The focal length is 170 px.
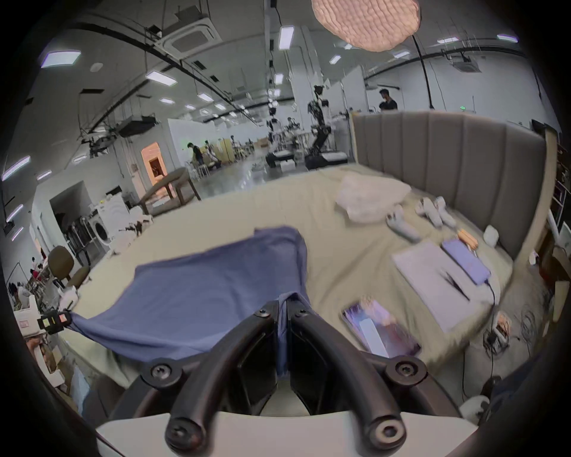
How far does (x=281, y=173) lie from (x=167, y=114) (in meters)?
6.558

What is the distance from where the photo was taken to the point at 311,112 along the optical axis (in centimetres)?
233.1

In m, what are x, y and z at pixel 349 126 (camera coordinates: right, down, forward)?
(1.312, -2.095, 2.900)

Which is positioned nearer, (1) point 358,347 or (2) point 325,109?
(1) point 358,347

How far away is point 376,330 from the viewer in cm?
21.8

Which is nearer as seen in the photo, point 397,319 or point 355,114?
point 397,319

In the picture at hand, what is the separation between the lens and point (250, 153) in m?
6.978

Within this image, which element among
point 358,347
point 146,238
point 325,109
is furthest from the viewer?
point 325,109

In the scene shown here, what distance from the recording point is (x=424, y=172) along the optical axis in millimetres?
521

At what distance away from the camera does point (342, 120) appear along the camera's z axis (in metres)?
2.163

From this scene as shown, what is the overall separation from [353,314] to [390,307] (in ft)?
0.231

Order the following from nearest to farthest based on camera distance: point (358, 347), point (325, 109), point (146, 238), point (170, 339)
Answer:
point (358, 347)
point (170, 339)
point (146, 238)
point (325, 109)

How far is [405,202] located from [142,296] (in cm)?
95.6

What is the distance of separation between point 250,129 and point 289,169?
16.082 feet

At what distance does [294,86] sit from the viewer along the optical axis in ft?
15.003

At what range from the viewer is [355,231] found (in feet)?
1.509

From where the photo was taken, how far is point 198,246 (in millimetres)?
564

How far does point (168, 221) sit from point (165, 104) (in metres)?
7.911

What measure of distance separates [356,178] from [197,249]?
0.647 m

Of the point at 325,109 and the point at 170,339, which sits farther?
the point at 325,109

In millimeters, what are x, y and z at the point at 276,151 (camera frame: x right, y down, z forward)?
(-234, -1992, 4068)

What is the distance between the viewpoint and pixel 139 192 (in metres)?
5.474

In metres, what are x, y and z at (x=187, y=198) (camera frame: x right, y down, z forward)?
(-1.002, -0.312, 1.523)
